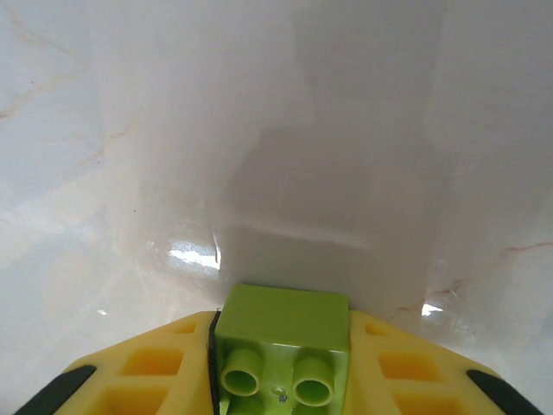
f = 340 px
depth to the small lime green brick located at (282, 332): 3.0 inches
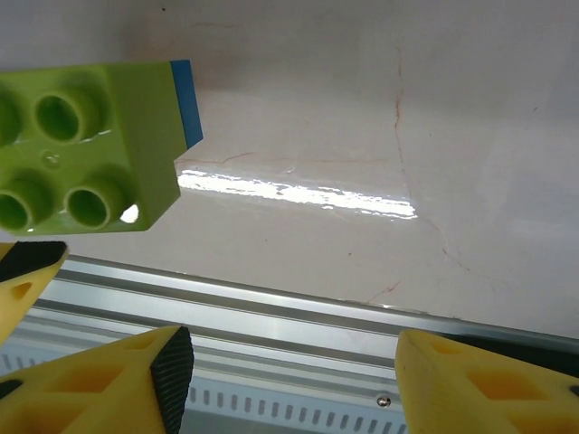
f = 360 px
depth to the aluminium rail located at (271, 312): 9.4 inches
